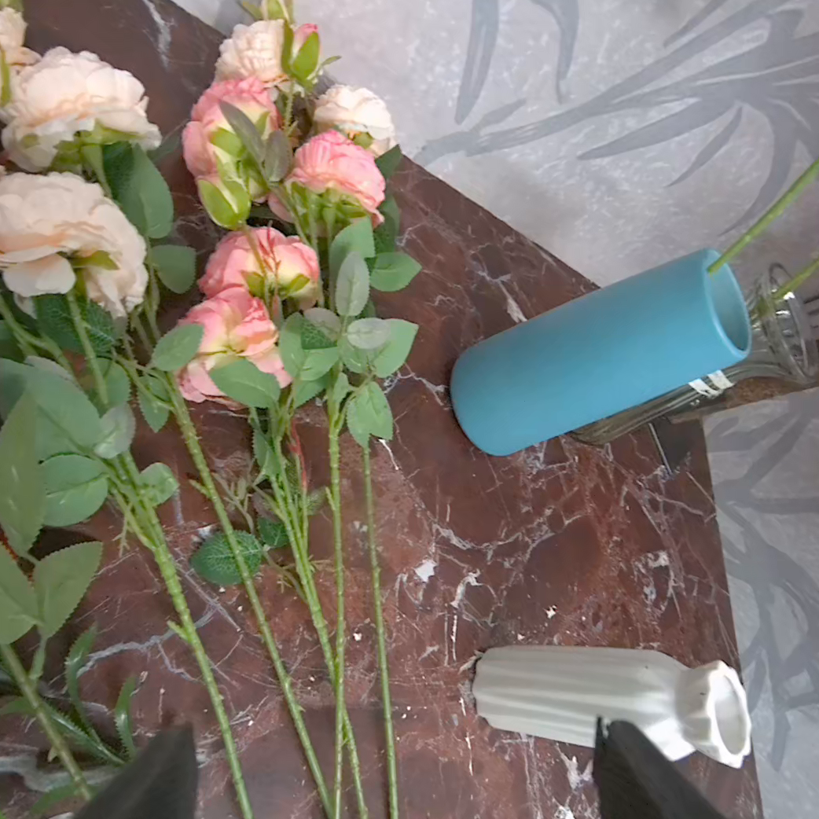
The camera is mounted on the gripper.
<question>Quick question: if the gripper goes left, does it move toward the white ribbed vase at x=544, y=692?</question>
<answer>no</answer>
<question>Which way in the frame, right or left, does the blue vase at x=659, y=328 need to be nudged to align with the gripper?</question>
<answer>left</answer>
<question>Where is the white ribbed vase at x=544, y=692 vertically in the frame compared to the blue vase at x=659, y=328, up or down?</question>
<answer>down</answer>
